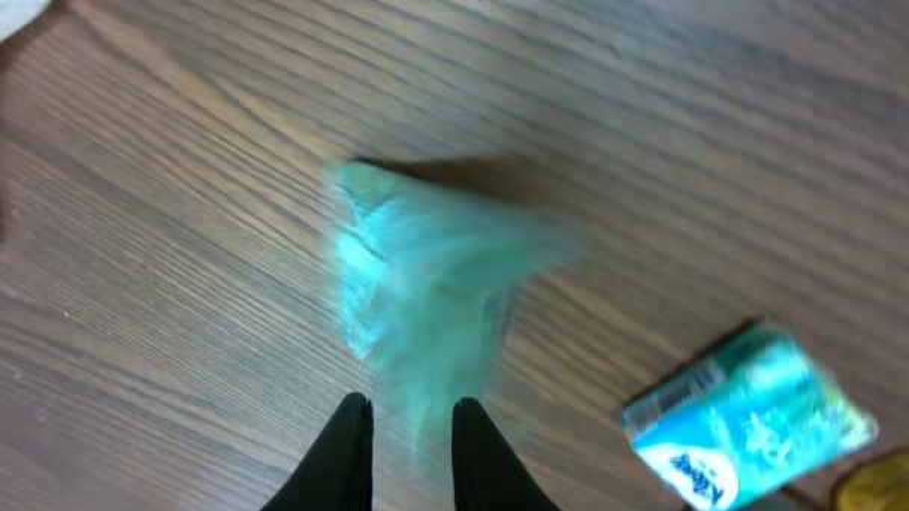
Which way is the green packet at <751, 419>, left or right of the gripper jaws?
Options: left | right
right

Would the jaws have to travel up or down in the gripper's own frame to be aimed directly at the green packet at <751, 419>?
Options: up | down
down

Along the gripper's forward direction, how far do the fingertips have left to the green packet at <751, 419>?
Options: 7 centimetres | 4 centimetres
7 centimetres

